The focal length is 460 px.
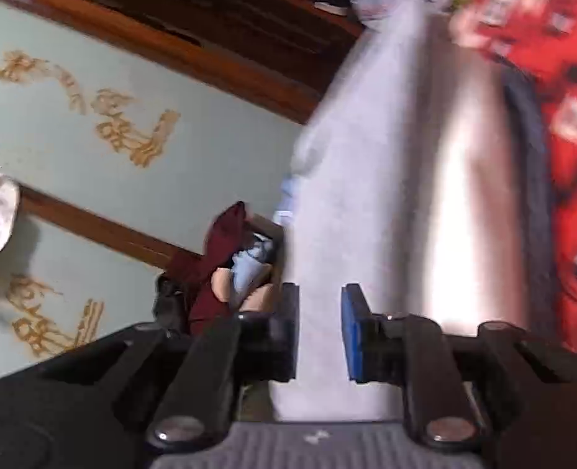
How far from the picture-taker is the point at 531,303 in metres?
0.161

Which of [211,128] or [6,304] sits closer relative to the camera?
[6,304]

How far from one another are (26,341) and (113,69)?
3.446ft

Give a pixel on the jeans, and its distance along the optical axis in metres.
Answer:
(531, 173), 0.190 metres

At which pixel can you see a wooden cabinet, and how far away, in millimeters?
[53, 148], 1481 millimeters

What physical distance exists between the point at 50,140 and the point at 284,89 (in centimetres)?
93.6

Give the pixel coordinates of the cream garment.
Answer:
(463,198)

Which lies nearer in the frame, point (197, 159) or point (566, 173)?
point (566, 173)

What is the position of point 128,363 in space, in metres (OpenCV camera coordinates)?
(-0.028, 0.023, 0.075)

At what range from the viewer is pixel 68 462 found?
50mm

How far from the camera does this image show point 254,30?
8.326 feet

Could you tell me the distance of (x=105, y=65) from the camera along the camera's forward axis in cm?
161.1

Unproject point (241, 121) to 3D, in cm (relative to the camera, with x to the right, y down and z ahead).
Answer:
(-18.5, -43.3, 173.9)

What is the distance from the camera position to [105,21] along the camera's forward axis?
157.4cm

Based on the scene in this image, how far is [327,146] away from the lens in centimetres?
27.8

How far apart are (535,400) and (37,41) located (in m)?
1.973

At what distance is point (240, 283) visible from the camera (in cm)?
115.9

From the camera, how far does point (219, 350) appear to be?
80mm

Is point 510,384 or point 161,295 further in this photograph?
point 161,295

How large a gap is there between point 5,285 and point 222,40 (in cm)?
203.8
